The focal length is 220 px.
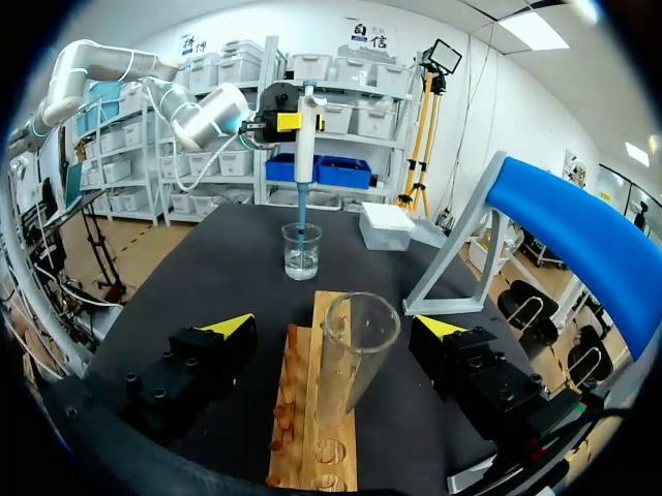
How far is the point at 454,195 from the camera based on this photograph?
2.339 metres

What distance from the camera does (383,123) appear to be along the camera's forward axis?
1.445 metres

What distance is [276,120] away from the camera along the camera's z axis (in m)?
0.296

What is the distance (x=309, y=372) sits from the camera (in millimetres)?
150

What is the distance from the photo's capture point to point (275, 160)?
183.0cm

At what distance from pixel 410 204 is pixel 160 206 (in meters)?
2.655

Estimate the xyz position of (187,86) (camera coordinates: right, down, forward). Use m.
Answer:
(-1.346, -1.415, 1.253)

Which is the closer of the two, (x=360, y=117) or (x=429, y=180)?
(x=360, y=117)

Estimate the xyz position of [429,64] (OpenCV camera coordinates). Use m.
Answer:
(0.661, -1.243, 1.045)

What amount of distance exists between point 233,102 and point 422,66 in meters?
1.483

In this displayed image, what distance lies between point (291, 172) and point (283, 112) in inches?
53.71

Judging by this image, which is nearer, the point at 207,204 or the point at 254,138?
the point at 254,138

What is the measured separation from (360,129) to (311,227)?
4.620 feet

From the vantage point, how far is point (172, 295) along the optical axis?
0.286 metres

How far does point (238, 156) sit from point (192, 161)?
1.625 ft

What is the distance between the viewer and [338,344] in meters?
0.064

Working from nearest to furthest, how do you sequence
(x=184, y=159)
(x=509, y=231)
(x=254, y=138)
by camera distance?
(x=254, y=138) < (x=184, y=159) < (x=509, y=231)

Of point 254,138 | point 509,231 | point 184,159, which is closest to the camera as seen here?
point 254,138

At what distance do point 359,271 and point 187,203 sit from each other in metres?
2.140

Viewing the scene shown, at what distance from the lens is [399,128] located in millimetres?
1770

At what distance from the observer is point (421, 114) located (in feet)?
4.327

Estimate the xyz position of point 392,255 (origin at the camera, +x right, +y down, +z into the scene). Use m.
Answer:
(0.126, 0.031, 0.474)

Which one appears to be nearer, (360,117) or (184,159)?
(360,117)
